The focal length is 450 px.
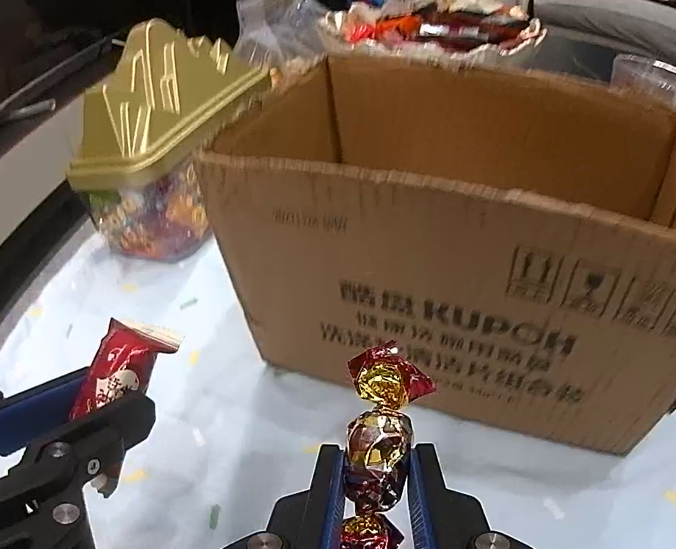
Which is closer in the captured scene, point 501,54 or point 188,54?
point 188,54

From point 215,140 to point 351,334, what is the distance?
4.45 inches

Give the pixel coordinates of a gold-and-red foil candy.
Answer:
(378, 448)

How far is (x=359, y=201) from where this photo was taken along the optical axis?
161 millimetres

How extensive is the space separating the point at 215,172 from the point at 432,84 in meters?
0.152

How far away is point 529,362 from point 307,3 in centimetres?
63.1

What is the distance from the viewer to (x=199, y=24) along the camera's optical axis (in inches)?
61.00

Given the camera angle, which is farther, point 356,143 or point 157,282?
point 157,282

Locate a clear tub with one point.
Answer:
[664, 80]

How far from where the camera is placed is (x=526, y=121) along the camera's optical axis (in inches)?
9.76

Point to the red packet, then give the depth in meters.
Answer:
(123, 367), 0.142 meters

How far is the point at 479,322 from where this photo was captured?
0.177m

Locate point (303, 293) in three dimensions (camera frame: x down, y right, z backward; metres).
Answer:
(0.009, -0.016, -0.212)

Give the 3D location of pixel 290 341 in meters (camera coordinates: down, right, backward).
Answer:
(0.037, -0.027, -0.250)

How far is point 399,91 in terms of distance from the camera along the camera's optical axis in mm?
271

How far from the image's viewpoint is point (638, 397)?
0.164 meters

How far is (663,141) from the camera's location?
210 mm

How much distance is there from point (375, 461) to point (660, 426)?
8.45 inches

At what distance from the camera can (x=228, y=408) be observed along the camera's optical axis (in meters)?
0.265

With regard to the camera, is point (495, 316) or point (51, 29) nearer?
point (495, 316)
